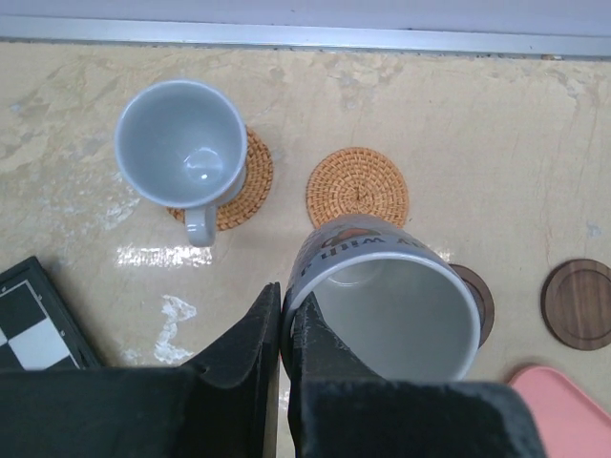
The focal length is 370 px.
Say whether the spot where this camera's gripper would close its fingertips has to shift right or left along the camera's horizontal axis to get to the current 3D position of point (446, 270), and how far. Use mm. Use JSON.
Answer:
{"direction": "right", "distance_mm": 52}

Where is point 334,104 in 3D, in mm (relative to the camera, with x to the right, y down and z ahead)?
(22, -124, 361)

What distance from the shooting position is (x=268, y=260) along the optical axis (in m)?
0.346

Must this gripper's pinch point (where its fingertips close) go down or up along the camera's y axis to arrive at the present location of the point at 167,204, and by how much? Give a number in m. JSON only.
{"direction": "up", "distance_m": 0.042}

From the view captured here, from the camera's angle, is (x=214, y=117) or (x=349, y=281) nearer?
(x=349, y=281)

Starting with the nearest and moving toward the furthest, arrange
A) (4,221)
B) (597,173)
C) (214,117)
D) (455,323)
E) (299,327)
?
1. (299,327)
2. (455,323)
3. (214,117)
4. (4,221)
5. (597,173)

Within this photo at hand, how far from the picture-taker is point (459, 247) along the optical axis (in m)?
0.363

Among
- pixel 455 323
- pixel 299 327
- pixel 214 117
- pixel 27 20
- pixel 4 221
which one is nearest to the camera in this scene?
pixel 299 327

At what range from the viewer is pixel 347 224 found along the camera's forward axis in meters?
0.161

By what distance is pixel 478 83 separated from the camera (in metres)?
0.377

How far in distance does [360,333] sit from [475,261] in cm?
23.5

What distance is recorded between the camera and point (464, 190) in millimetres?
367

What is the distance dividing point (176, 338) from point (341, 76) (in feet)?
0.957

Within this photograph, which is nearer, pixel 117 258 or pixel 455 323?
pixel 455 323

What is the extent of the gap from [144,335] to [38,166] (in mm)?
180

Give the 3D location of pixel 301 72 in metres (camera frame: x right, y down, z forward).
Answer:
(-0.010, -0.154, 0.360)

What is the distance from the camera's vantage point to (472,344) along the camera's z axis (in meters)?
0.129

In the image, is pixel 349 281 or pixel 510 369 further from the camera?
pixel 510 369

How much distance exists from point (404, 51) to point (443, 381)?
1.333 feet

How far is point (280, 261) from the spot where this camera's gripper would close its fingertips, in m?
0.199

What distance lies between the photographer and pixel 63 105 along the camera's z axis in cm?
33.8

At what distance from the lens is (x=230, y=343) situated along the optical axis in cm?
8.6

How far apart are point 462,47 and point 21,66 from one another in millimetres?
428

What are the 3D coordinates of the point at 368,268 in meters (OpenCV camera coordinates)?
(0.030, 0.019, 0.198)

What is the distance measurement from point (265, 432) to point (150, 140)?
25.0 centimetres

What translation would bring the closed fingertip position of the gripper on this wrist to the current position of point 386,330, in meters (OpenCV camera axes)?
(0.043, 0.021, 0.023)

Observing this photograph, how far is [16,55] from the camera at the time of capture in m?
0.337
